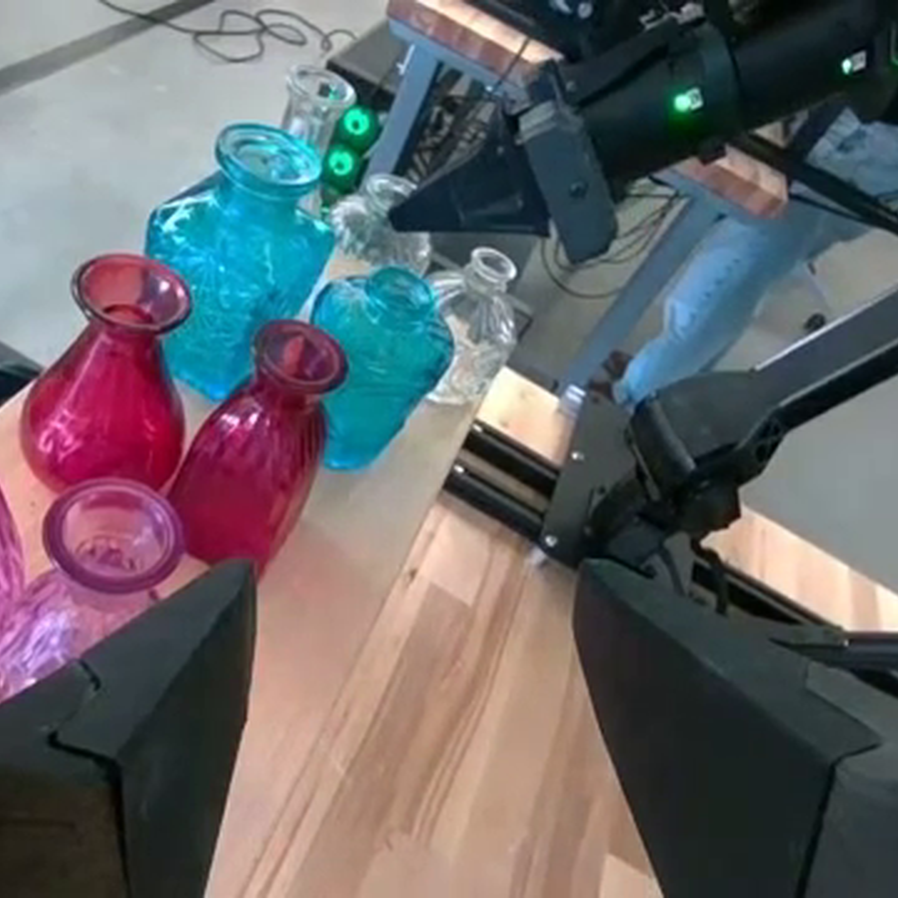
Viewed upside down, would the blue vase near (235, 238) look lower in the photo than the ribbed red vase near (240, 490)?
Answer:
yes
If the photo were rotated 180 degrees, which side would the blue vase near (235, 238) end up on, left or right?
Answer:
right
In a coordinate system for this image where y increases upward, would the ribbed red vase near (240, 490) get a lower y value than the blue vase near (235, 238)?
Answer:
yes
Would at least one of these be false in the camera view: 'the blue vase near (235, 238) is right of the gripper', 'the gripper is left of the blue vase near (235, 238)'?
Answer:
yes
